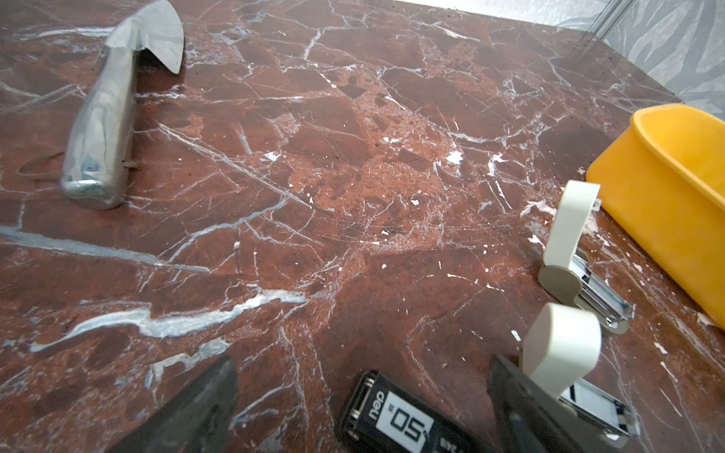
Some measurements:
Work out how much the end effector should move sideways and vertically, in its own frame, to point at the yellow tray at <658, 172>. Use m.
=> The alignment correction needed for the yellow tray at <658, 172> in gripper coordinates is 0.245 meters to the right and 0.031 meters up.
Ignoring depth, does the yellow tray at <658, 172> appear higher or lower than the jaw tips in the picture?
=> In the picture, the yellow tray at <658, 172> appears higher than the jaw tips.
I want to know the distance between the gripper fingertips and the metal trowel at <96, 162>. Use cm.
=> Something like 18.2 centimeters.
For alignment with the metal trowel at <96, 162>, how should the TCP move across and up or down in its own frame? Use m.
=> It's 0.151 meters to the left and 0.052 meters up.
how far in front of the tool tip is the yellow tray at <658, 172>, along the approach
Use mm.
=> The yellow tray at <658, 172>: 139 millimeters.
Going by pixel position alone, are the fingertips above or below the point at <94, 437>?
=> The fingertips appear above the point at <94, 437> in the photo.
